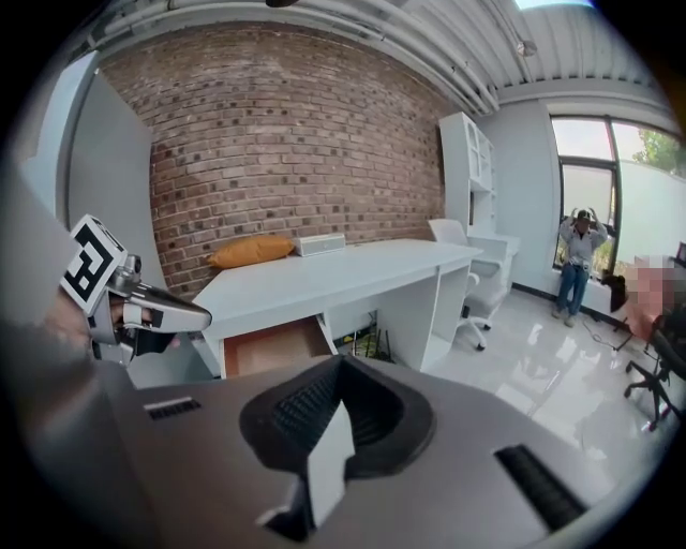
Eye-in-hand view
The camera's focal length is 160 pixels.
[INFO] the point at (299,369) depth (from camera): 0.086 meters
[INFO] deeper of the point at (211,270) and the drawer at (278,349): the point at (211,270)
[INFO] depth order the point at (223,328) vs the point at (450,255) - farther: the point at (450,255)
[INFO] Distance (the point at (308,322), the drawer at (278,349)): 0.139 meters
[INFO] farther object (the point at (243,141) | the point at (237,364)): the point at (243,141)
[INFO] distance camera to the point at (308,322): 0.564 meters
